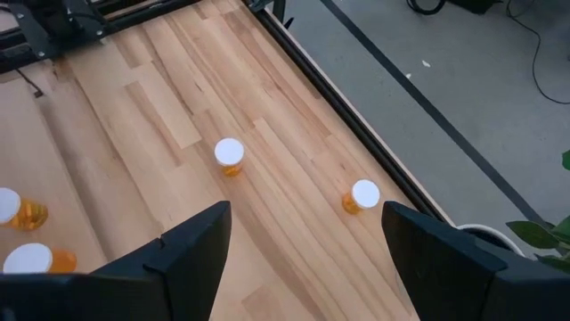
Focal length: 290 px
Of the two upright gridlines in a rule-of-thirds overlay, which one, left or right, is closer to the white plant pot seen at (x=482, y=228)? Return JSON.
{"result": "right"}
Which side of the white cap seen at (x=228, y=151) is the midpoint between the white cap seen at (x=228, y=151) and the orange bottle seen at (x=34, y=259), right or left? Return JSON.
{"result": "left"}
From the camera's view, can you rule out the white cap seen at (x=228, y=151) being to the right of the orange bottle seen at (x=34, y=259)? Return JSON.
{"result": "no"}
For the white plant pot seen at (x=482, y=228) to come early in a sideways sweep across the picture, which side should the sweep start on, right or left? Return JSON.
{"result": "right"}
